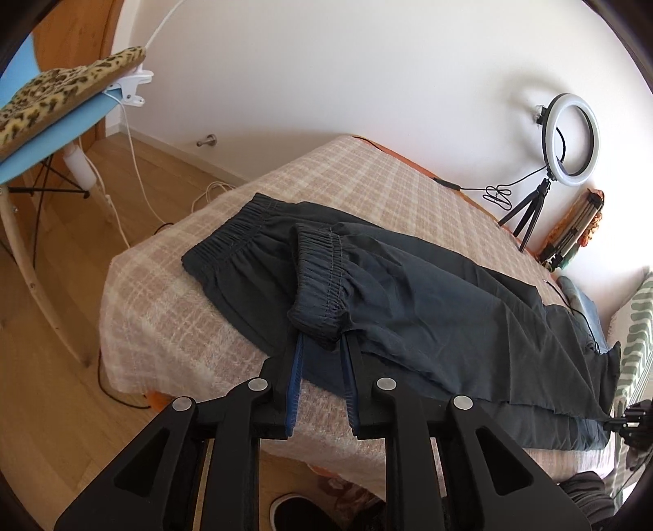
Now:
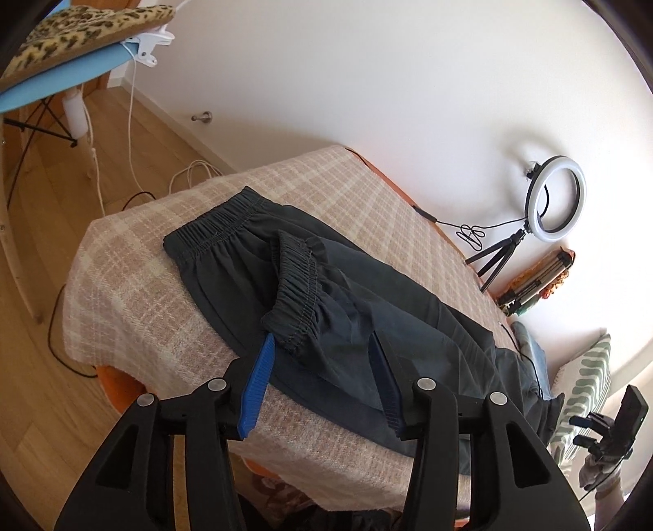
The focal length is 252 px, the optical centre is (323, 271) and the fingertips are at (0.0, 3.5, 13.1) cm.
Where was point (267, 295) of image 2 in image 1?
[291, 294]
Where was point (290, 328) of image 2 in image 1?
[318, 312]
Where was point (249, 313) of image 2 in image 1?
[276, 313]
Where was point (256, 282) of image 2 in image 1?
[280, 283]
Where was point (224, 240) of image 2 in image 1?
[242, 248]
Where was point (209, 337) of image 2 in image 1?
[241, 344]
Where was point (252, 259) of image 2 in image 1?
[273, 261]
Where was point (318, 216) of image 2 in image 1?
[337, 206]
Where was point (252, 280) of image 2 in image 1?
[276, 281]
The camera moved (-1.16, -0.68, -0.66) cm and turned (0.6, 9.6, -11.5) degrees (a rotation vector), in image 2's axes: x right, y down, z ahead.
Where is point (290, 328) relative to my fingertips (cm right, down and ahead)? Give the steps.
Match in image 1: (318, 312)
Lens distortion: small
With the camera's turn undone = (318, 312) rotated by (-0.6, -9.6, 11.5) degrees = (267, 309)
Disparity in x = 267 - 290 = -23 px
Pixels from centre = 267 - 323 = -56 px
Depth = (focal length * move right - pixels from centre * move ahead) / disparity = (252 * (-1.16) - (-56) * (-0.66)) / (-23) = (-292.32 - 36.96) / (-23) = -329.28 / (-23) = 14.3 cm
Right of the camera = (x - centre x) * depth / focal length = (290 - 323) * 14.3 / 252 = -1.9 cm
Down from the camera = (y - centre y) * depth / focal length = (328 - 271) * 14.3 / 252 = 3.2 cm
From the fingertips = (right, down, depth) - fingertips = (-1.9, 3.2, 14.3) - (0.0, 3.5, 13.1) = (-1.9, -0.3, 1.2) cm
Between the fingers? maybe
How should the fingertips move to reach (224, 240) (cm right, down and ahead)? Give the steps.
Match in image 1: (242, 248)
Lens distortion: too large to triangulate
Estimated depth ~ 17.0 cm
Right of the camera ~ -7.1 cm
Down from the camera ~ -2.3 cm
From the fingertips = (right, down, depth) - fingertips = (-7.1, -2.3, 17.0) - (0.0, 3.5, 13.1) = (-7.1, -5.8, 3.9) cm
Between the fingers? no
